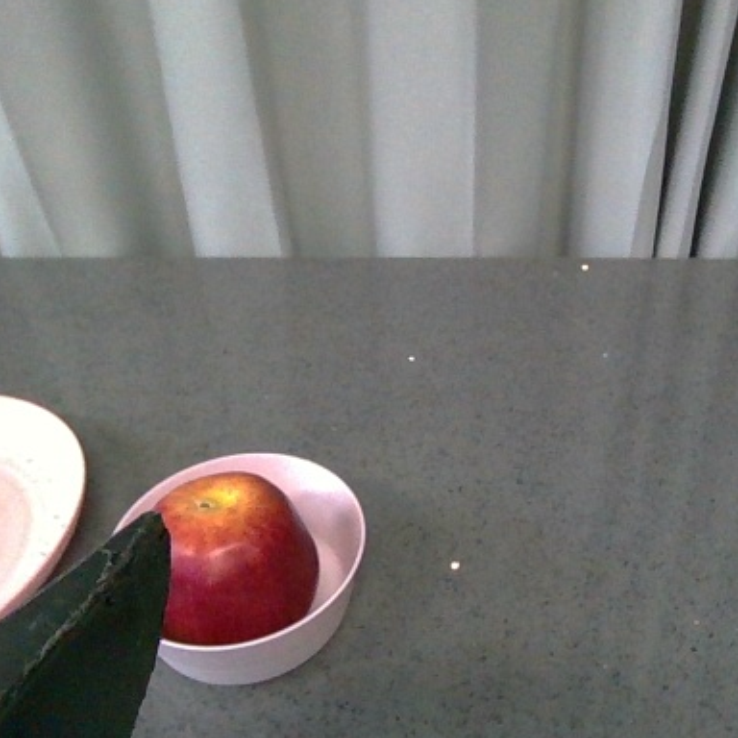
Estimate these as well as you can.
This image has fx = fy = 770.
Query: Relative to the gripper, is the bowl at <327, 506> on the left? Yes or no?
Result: yes
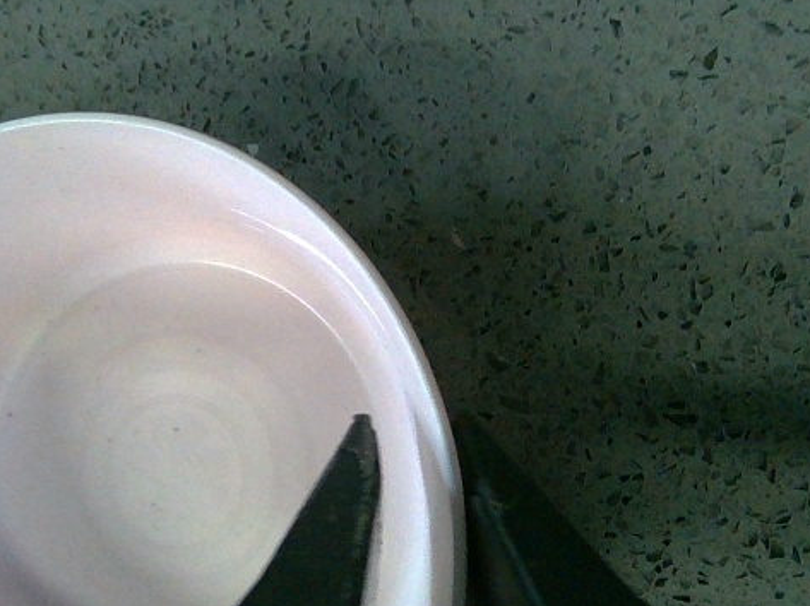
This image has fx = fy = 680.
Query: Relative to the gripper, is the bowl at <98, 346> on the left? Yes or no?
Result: yes
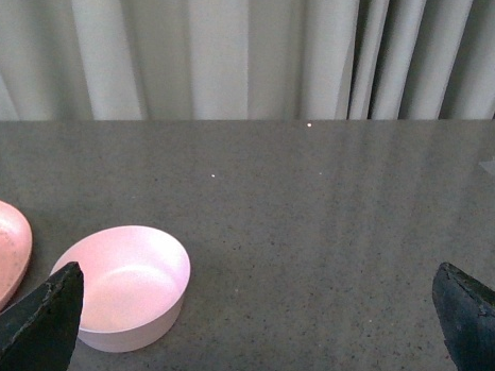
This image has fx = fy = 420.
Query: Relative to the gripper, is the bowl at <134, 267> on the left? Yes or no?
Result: yes
